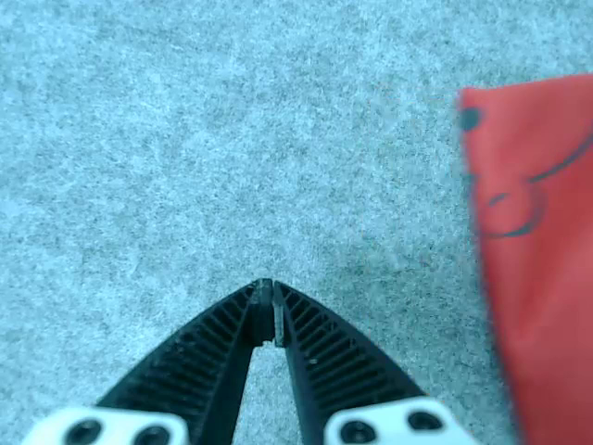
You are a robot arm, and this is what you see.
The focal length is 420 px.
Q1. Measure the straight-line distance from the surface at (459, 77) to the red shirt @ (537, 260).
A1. 3 in

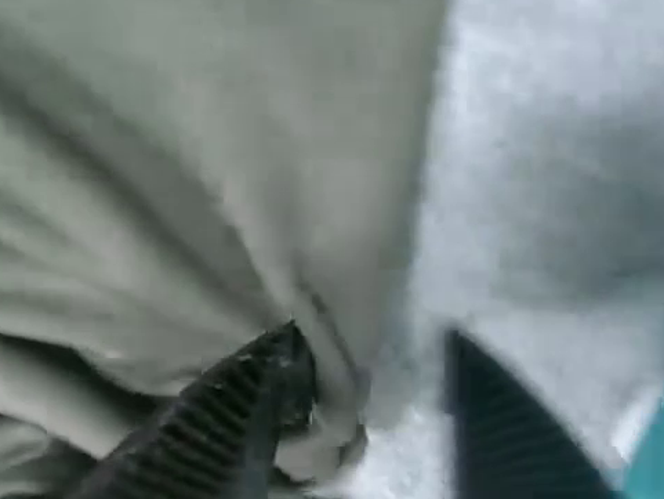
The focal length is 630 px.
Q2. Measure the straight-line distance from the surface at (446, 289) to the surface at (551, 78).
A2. 2 in

